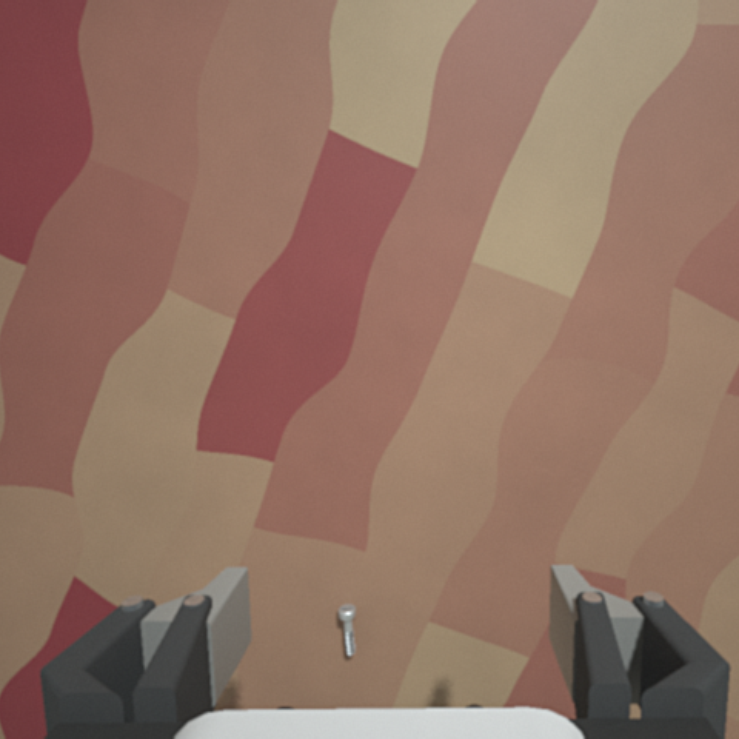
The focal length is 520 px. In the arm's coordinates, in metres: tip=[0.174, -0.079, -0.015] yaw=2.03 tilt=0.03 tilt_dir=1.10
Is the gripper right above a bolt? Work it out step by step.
Bolt: at (347, 619)
Spot straight below the gripper: (407, 494)
Offset right in the picture ≈ -0.028 m
Offset up in the picture ≈ -0.054 m
Picture right, in the arm's axes = (cos(yaw), sin(yaw)) = (cos(2.03), sin(2.03)) = (-0.443, 0.896)
Picture up, in the arm's axes = (-sin(yaw), cos(yaw)) = (-0.896, -0.443)
Move = offset right × picture right + offset up × picture up = -0.028 × (-0.443, 0.896) + (-0.054) × (-0.896, -0.443) = (0.061, -0.001) m
Target = tip + move = (0.174, -0.079) + (0.061, -0.001) = (0.235, -0.080) m
Length of the move = √(0.061² + (-0.001)²) = 0.061 m
Lined up (within 0.02 m)? 0.061 ≥ 0.02, so no
